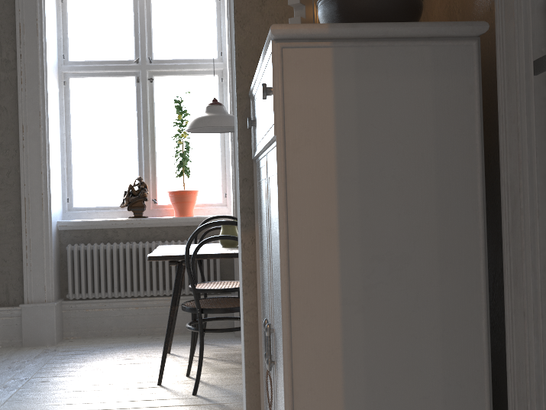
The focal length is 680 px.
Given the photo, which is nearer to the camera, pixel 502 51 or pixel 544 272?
pixel 544 272

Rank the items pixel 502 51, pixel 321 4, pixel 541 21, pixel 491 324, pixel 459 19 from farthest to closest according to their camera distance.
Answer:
1. pixel 459 19
2. pixel 491 324
3. pixel 321 4
4. pixel 502 51
5. pixel 541 21

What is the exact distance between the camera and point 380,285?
1.11m

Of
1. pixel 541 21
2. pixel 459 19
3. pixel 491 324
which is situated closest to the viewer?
pixel 541 21

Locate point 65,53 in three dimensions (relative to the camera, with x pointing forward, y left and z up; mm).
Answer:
(5376, 1666, 1216)

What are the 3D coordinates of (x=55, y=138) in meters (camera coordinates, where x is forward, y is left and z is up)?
(5.17, 1.68, 0.51)

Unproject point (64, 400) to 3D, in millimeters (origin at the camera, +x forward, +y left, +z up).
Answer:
(3530, 1092, -1022)

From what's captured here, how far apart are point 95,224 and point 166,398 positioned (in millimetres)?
2042

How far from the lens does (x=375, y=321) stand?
3.63ft

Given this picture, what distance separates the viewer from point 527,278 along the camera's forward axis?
1039 millimetres

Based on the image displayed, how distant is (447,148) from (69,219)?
15.3ft

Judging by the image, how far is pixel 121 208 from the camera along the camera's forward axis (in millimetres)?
5420

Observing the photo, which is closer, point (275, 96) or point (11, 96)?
point (275, 96)

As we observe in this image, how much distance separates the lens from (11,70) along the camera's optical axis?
496 cm

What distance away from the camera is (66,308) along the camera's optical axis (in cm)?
518

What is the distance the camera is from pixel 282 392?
1.22 metres

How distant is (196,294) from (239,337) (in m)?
1.54

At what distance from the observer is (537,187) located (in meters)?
1.02

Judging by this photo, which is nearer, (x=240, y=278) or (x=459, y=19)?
(x=459, y=19)

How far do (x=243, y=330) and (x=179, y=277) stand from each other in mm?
2177

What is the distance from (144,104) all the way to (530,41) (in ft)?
15.2

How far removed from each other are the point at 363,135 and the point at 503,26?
0.28 metres

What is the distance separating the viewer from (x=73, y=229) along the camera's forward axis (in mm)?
5191
